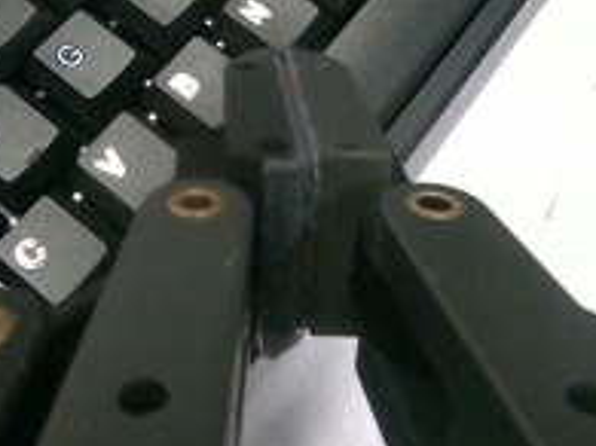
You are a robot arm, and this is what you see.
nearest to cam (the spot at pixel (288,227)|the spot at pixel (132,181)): spot at pixel (288,227)
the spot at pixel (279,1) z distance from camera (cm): 12.0
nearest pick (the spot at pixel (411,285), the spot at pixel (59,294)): spot at pixel (411,285)
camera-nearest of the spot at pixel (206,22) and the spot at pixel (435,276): spot at pixel (435,276)
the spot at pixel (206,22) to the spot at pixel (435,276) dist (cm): 7.6
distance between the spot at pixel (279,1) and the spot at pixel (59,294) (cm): 6.5
